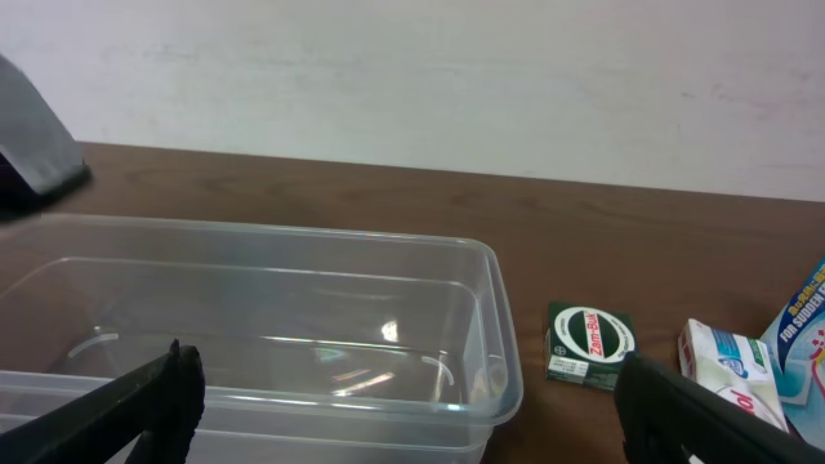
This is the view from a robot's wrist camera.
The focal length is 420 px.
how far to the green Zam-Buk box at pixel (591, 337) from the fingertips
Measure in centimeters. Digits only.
24.8
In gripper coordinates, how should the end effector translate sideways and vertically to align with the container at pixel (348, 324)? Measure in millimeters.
45 to the left, 120 down
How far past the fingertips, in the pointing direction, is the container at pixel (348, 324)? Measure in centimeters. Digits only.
18.0
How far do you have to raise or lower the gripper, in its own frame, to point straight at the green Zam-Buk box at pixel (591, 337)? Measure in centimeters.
12.4 down
